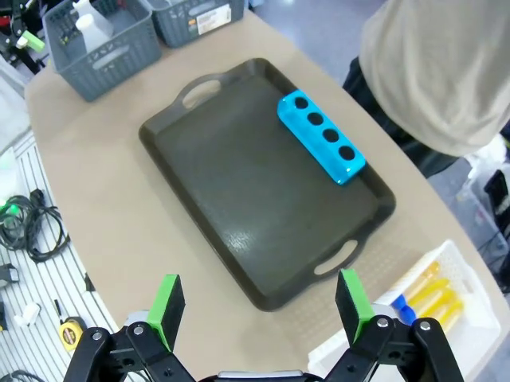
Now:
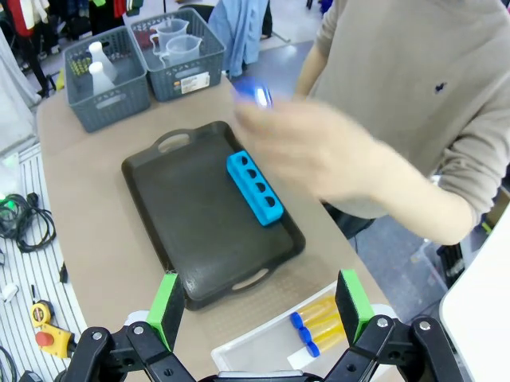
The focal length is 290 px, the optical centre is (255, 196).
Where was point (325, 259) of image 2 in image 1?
[415, 216]
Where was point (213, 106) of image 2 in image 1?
[242, 43]
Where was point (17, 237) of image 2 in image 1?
[27, 246]
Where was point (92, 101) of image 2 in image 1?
[87, 61]
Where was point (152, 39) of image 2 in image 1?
out of view
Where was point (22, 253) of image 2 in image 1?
[37, 264]
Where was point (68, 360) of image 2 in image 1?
hidden
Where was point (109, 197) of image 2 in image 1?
[129, 178]
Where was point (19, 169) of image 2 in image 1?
[17, 166]
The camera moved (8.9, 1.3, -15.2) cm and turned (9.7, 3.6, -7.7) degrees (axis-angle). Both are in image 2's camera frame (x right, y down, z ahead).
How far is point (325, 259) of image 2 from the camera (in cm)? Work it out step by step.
In image 1: (415, 216)
Lens distortion: too large to triangulate
Depth: about 61.2 cm
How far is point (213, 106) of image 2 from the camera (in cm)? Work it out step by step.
In image 1: (242, 43)
Lens distortion: too large to triangulate
Depth: about 77.7 cm
